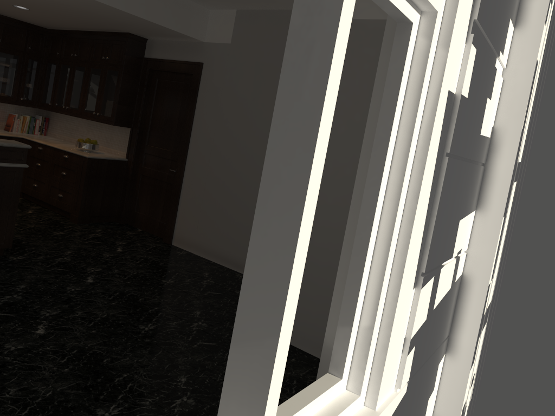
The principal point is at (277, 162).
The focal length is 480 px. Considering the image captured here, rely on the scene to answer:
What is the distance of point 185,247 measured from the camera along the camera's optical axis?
5.96 meters

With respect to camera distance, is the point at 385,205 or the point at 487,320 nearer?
the point at 385,205

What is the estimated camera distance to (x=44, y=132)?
7842mm

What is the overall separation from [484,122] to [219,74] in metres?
3.78

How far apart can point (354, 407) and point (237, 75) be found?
4330 mm

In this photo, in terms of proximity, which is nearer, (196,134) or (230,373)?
(230,373)

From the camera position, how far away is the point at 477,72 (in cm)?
222

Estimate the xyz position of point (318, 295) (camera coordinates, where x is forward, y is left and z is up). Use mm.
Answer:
(3684, -319, -1022)

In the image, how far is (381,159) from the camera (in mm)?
1851

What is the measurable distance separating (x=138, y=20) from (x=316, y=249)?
11.1ft

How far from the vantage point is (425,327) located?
2318mm

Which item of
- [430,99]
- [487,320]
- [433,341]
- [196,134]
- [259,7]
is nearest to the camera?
[430,99]

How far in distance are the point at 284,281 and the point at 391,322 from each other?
85cm

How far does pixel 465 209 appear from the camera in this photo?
8.58 ft

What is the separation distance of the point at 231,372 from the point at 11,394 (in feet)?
6.12

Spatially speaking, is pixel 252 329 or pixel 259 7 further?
pixel 259 7

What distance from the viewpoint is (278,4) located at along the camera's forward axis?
5148 mm

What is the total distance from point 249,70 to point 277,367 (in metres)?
4.56

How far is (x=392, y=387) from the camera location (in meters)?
2.10

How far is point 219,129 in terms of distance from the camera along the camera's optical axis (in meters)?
5.75

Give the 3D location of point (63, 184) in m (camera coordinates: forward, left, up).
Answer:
(6.48, 2.90, -0.30)

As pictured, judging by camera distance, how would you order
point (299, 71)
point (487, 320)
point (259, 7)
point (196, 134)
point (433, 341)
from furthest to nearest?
point (196, 134)
point (259, 7)
point (487, 320)
point (433, 341)
point (299, 71)

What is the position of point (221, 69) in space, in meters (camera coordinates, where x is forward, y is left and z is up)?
(5.79, 0.67, 1.13)
